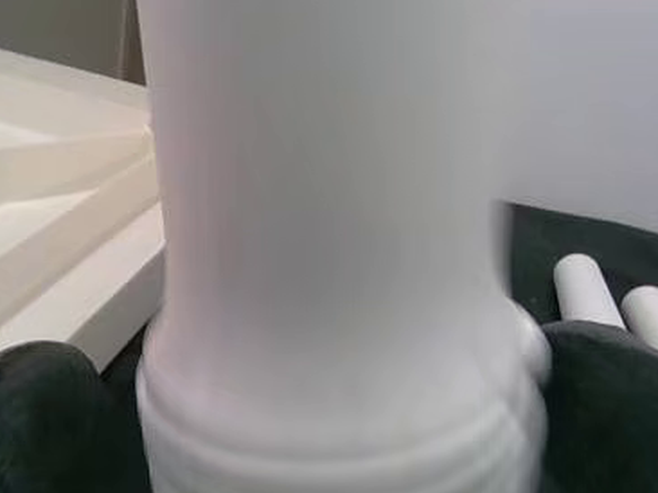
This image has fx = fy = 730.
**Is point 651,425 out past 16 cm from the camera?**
No

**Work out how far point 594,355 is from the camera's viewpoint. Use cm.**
8.0

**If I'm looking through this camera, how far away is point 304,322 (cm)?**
6.4

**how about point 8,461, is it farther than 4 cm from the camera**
Yes

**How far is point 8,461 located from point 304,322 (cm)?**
3.1

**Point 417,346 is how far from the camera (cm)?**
6.9

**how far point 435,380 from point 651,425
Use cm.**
2.1

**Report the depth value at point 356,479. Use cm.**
6.5

